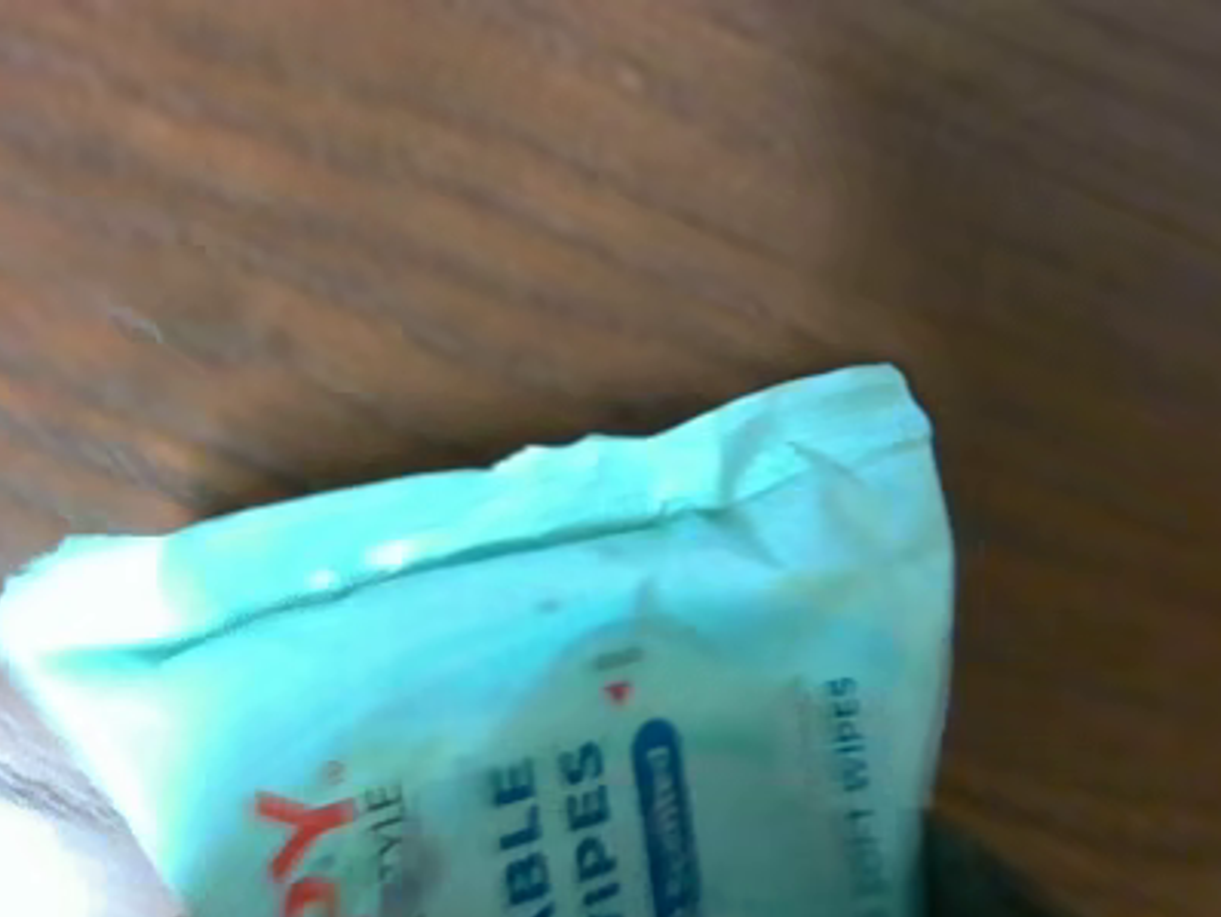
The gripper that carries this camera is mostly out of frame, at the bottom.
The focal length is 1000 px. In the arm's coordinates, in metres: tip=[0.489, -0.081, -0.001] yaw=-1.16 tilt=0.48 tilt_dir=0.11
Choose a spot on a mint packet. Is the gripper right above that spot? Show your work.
Mint packet: pixel (498, 719)
Spot straight below the gripper: (587, 913)
Gap right in the picture ≈ -0.011 m
Gap up in the picture ≈ 0.021 m
Picture right, in the arm's axes = (cos(yaw), sin(yaw)) = (cos(-1.16), sin(-1.16)) = (0.399, -0.917)
Picture up, in the arm's axes = (-sin(yaw), cos(yaw)) = (0.917, 0.399)
Move = gap right * picture right + gap up * picture up = -0.011 * (0.399, -0.917) + 0.021 * (0.917, 0.399) = (0.015, 0.018) m
Goal = tip + move = (0.489, -0.081) + (0.015, 0.018) = (0.504, -0.063) m
Length of the move = sqrt(0.015^2 + 0.018^2) = 0.023 m
Lined up (within 0.02 m)? 0.023 >= 0.02, so no
